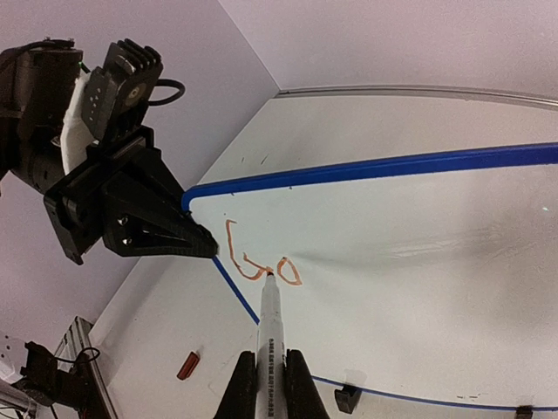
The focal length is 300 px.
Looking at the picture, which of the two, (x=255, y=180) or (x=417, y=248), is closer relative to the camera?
(x=417, y=248)

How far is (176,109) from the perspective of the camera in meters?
0.60

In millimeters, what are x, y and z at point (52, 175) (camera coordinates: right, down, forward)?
(-163, -27, 181)

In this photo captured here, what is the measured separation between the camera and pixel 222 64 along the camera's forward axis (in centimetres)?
63.9

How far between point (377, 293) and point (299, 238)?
1.97 inches

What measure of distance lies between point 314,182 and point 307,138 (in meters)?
0.43

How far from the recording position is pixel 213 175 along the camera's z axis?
2.064 ft

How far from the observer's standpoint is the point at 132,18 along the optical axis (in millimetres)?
476

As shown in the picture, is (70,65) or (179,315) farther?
(179,315)

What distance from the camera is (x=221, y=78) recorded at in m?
0.65

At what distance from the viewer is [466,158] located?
83 mm

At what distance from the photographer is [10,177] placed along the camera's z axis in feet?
1.34

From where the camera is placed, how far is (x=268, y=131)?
61.9cm

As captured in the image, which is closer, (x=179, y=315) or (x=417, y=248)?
(x=417, y=248)

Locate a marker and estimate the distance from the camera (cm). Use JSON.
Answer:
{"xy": [270, 336], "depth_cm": 10.4}

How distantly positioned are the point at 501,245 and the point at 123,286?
64.1 cm

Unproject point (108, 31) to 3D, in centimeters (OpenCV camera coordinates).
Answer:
(-31.9, -34.9, 45.4)

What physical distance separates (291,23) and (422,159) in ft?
1.88
